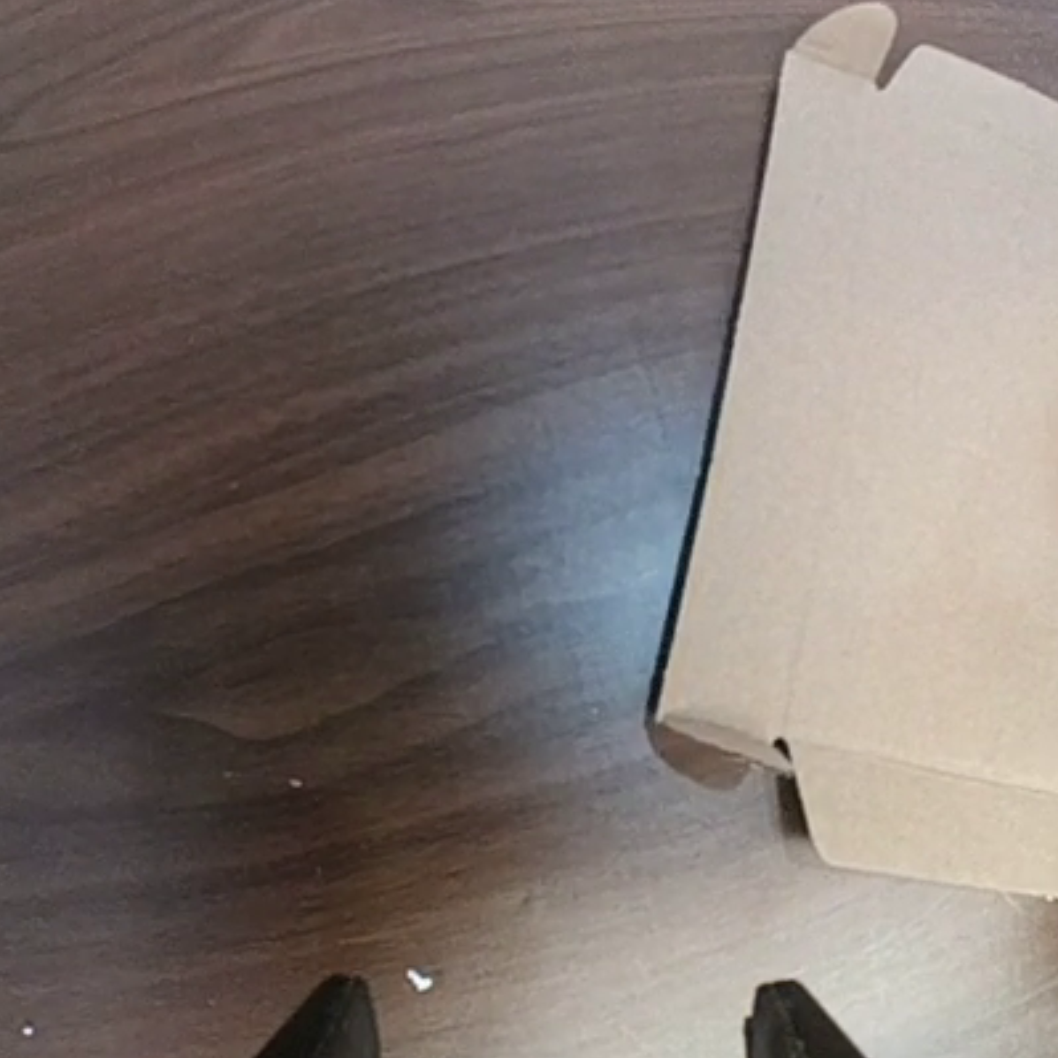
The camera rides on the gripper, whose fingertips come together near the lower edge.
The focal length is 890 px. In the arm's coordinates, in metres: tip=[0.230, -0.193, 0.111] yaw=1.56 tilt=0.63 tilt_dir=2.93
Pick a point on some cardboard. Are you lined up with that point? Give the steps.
Cardboard: pixel (1035, 587)
Where the gripper would land if lowered straight down: (494, 881)
Offset right in the picture ≈ 0.142 m
Offset up in the picture ≈ 0.070 m
Picture right, in the arm's axes = (cos(yaw), sin(yaw)) = (cos(1.56), sin(1.56)) = (0.011, 1.000)
Picture up, in the arm's axes = (-sin(yaw), cos(yaw)) = (-1.000, 0.011)
Move = offset right × picture right + offset up × picture up = 0.142 × (0.011, 1.000) + 0.070 × (-1.000, 0.011) = (-0.068, 0.143) m
Target = tip + move = (0.230, -0.193) + (-0.068, 0.143) = (0.162, -0.050) m
Distance to move = √((-0.068)² + 0.143²) = 0.158 m
Lined up (within 0.02 m)? 0.158 ≥ 0.02, so no
